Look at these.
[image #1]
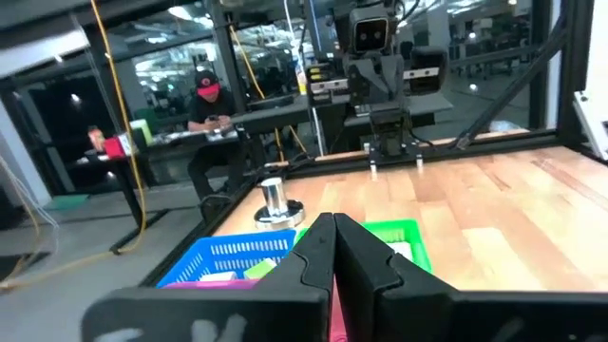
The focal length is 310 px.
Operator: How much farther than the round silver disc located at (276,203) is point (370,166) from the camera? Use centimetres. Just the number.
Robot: 18.1
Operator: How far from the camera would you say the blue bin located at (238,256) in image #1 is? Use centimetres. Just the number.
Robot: 44.4
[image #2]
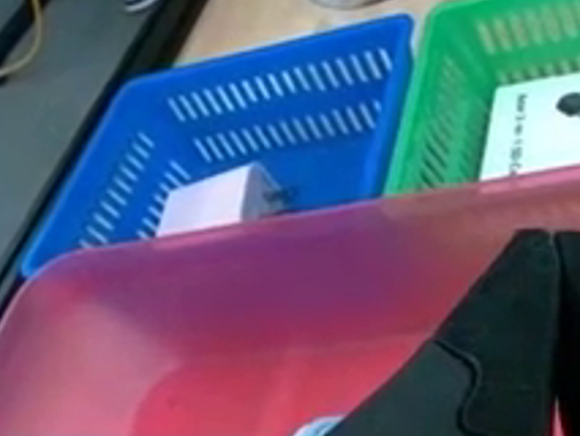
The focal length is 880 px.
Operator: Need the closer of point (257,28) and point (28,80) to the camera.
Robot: point (257,28)
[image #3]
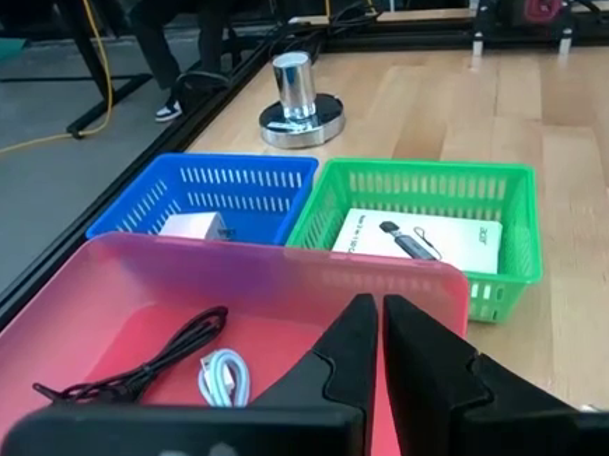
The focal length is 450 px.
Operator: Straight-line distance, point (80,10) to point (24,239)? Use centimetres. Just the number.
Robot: 130.4
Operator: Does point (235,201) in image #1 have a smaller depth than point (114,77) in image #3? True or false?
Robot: true
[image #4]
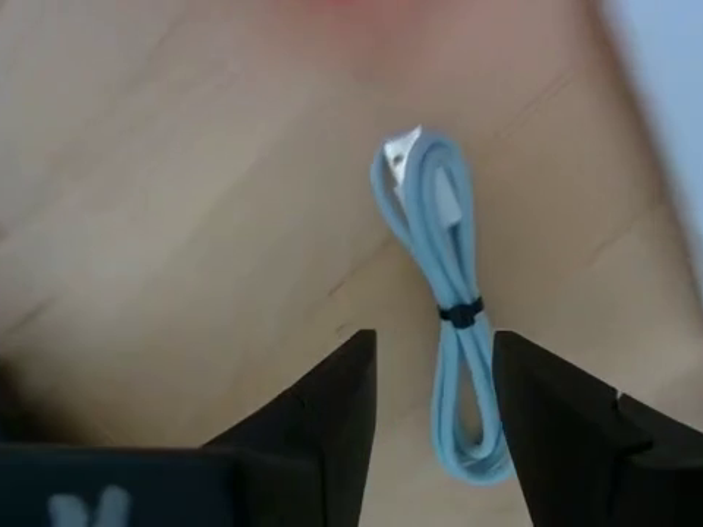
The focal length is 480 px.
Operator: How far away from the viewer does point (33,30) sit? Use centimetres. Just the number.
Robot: 16.0
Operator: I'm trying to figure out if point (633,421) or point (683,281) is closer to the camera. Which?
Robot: point (633,421)
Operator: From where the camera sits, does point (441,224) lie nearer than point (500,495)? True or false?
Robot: true
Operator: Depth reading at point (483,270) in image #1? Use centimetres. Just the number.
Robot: 35.7
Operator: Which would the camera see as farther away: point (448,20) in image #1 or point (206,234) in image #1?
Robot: point (448,20) in image #1
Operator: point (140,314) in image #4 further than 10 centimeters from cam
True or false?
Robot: true
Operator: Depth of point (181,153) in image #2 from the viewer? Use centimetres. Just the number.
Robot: 44.2
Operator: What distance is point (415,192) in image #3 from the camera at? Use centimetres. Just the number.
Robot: 35.0
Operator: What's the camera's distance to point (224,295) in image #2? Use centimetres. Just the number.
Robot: 33.6
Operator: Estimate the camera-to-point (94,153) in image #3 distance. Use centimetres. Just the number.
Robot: 269.3
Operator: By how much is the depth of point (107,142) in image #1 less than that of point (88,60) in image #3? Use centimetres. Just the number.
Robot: 39.6
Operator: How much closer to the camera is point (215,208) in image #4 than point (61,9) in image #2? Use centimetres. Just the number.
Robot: 310.3
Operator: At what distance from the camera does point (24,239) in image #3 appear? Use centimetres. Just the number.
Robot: 214.8
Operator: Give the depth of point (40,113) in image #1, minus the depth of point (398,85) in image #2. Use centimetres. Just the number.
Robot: 377.9
